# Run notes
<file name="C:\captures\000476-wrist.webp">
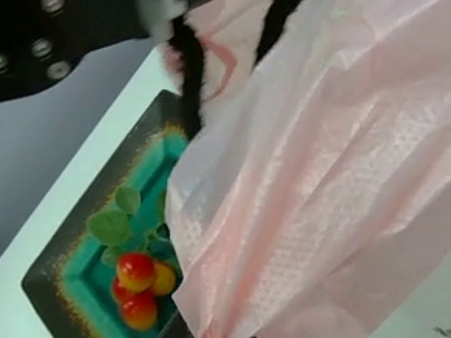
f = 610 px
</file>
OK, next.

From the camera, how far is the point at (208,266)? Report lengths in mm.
Somewhere near 117 mm.
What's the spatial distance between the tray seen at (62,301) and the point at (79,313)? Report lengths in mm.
That's roughly 25 mm.
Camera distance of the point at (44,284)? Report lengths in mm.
Roughly 488 mm from the viewpoint.
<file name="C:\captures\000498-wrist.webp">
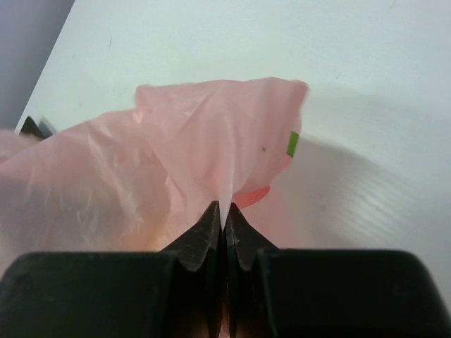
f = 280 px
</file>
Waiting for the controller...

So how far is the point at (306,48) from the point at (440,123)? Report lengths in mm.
Roughly 131 mm in a straight line.
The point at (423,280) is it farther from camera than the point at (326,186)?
nope
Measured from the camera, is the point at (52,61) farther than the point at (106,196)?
yep
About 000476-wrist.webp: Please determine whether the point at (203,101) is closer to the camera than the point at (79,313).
yep
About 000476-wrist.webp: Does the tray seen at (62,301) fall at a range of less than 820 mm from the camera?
yep
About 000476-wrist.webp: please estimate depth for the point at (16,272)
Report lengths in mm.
Roughly 555 mm from the viewpoint.
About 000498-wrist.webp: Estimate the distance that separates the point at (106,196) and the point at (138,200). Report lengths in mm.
Roughly 35 mm.
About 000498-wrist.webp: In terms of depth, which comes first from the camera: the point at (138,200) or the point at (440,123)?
Closer: the point at (440,123)
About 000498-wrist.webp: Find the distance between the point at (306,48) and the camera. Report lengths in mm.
It's about 265 mm away.
